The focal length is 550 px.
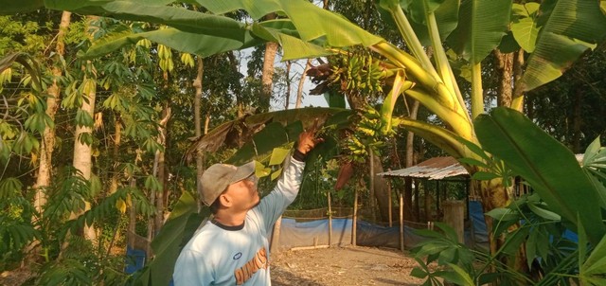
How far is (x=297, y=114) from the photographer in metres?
2.83

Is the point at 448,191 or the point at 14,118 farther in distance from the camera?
the point at 448,191

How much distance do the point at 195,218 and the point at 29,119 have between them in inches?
59.4

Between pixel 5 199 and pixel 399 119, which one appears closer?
pixel 399 119

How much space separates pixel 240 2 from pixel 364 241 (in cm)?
1415

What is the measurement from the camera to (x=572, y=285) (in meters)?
2.24

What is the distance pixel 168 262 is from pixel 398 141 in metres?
19.0

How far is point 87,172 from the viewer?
7395 mm

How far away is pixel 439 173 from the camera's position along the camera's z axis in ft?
39.7

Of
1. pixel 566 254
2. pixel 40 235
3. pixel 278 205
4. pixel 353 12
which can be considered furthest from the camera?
pixel 353 12

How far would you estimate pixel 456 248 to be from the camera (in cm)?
237

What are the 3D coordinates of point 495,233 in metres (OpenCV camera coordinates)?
(0.79, 0.37, 2.25)

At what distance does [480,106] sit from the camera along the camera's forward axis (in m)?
2.47

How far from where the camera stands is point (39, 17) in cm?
1077

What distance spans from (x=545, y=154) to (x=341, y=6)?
1441 cm

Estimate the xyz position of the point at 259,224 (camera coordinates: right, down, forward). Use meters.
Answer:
(-0.20, 0.39, 2.60)

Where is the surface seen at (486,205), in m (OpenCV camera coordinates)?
(0.80, 0.27, 2.41)

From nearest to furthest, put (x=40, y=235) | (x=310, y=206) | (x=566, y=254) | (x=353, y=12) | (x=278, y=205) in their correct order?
(x=566, y=254) < (x=278, y=205) < (x=40, y=235) < (x=353, y=12) < (x=310, y=206)

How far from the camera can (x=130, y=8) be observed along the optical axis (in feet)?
6.64

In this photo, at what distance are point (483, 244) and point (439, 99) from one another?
10.7 meters

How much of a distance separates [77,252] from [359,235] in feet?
40.8

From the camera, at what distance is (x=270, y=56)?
480 inches
